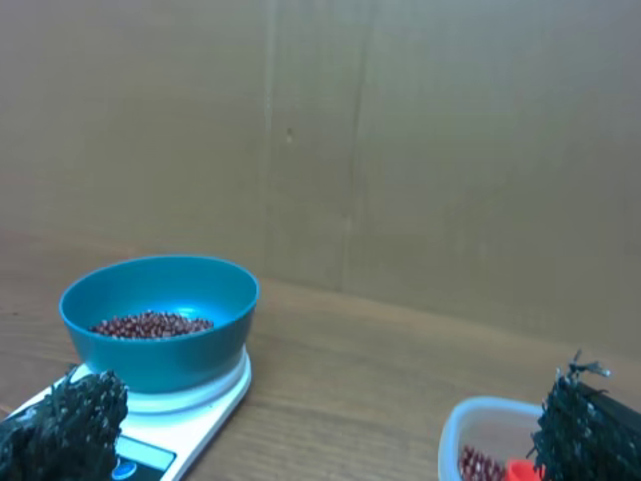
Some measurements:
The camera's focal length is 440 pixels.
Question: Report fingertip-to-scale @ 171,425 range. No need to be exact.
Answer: About 31cm.

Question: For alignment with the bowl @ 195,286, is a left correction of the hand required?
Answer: Yep.

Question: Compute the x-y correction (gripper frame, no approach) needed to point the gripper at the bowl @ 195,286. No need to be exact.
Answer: Left: 16cm; down: 17cm.

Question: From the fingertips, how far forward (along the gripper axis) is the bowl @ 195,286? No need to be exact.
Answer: About 33cm.

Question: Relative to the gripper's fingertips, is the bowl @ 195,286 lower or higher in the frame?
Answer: Higher.

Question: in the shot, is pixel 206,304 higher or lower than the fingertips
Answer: Higher.

